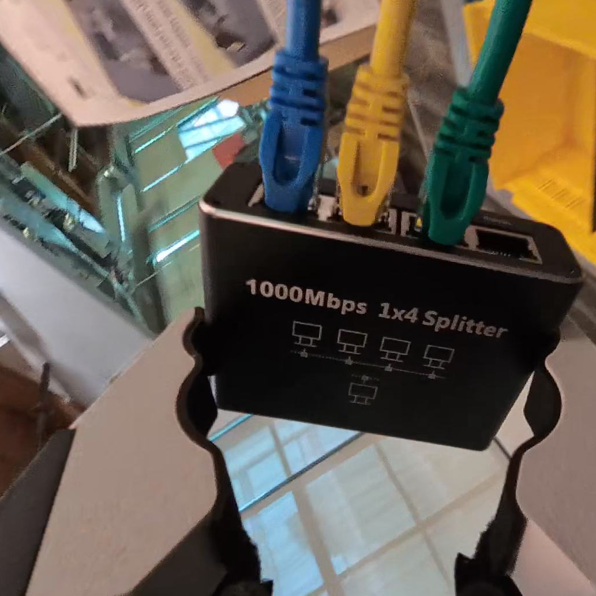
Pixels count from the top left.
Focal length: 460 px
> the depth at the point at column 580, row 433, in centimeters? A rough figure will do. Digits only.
7
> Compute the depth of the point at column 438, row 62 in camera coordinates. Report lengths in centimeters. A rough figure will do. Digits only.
247
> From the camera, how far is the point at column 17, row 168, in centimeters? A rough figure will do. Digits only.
435
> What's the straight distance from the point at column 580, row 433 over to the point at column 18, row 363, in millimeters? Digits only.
3787
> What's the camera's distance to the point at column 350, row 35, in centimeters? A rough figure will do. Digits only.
51
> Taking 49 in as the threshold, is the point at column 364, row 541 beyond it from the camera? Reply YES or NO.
YES.
